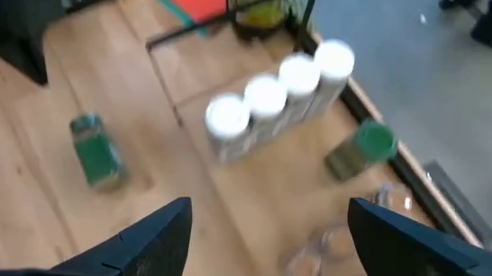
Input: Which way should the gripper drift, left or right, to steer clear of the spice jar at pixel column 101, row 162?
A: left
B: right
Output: B
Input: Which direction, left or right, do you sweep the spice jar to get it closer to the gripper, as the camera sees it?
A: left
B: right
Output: B
